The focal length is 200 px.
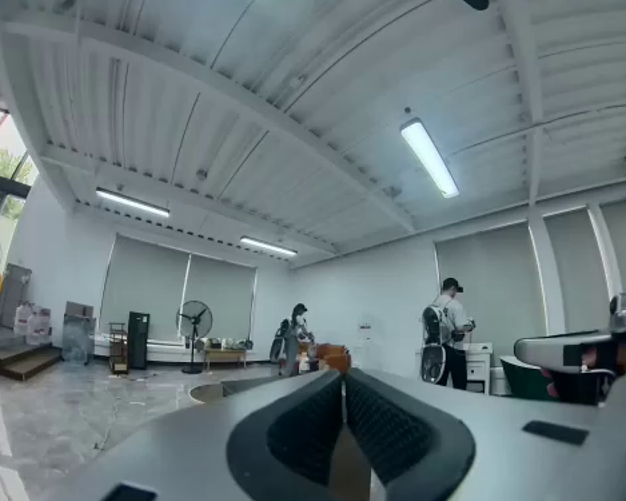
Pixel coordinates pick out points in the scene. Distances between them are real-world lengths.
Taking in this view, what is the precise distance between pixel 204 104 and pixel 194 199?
157.6 centimetres

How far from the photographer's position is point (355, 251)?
4.22 meters

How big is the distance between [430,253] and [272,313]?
405.4 cm

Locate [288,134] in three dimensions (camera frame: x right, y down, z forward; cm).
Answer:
(-21.8, -98.7, 160.4)

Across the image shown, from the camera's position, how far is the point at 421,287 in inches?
117.61

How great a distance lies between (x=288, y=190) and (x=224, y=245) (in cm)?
287.9

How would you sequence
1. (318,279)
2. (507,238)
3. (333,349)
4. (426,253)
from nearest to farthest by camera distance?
(507,238) → (426,253) → (333,349) → (318,279)

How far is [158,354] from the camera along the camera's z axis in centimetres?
323.2

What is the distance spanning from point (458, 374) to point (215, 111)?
3.66 m

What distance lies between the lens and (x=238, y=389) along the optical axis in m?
0.97

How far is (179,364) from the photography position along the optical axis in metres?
3.44

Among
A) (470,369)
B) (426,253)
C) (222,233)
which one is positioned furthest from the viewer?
(222,233)

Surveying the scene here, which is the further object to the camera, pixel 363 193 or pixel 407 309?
pixel 407 309

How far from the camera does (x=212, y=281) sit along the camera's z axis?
14.776 ft

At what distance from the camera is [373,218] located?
10.533ft

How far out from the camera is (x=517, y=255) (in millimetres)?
2028

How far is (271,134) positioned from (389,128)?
43.68 inches

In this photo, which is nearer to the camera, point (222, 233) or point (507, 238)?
point (507, 238)

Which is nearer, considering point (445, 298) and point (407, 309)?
point (445, 298)

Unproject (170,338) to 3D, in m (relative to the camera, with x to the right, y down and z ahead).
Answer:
(-3.000, 1.753, 3.547)

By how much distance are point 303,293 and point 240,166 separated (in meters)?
3.58

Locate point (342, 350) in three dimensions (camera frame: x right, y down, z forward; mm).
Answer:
(554, 1987, 3665)

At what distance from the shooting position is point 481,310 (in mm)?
2251
